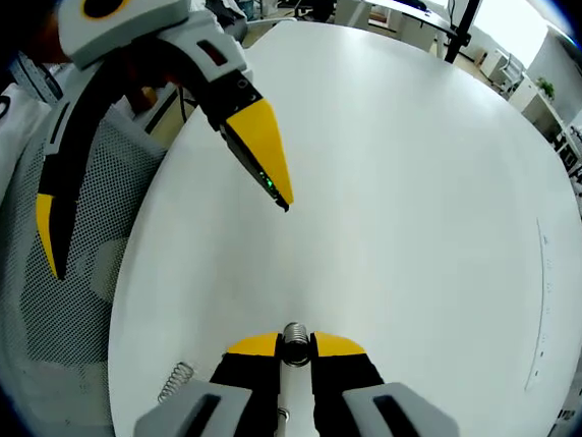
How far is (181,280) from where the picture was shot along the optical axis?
0.537 feet

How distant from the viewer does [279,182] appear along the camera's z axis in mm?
93

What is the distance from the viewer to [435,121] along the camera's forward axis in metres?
0.238

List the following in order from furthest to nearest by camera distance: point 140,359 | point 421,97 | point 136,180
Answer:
point 421,97 > point 136,180 > point 140,359

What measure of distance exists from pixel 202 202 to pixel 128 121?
0.471 feet

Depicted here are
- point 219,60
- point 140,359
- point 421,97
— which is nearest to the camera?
point 219,60

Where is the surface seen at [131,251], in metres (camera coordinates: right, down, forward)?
(-0.163, 0.030, 0.174)

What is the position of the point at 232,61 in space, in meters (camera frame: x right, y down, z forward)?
(-0.029, -0.079, 0.083)

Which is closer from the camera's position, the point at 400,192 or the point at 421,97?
the point at 400,192

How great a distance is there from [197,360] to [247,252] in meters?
0.104

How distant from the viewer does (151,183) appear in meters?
0.202

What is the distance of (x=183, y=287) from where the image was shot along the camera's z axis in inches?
6.35

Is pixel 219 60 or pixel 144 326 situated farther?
pixel 144 326

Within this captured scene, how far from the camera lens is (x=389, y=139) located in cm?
21.9

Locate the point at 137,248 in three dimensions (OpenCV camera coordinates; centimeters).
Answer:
(-15.4, 2.6, 17.5)

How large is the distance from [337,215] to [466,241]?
0.149 m

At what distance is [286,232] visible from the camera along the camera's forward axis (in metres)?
0.178

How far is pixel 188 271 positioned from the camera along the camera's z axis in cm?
16.7

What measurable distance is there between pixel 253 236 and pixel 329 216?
66mm

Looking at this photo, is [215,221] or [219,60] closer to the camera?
[219,60]

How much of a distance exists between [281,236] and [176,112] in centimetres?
157.3

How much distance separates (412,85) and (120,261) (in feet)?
1.626

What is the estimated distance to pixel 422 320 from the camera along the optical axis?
5.77 inches
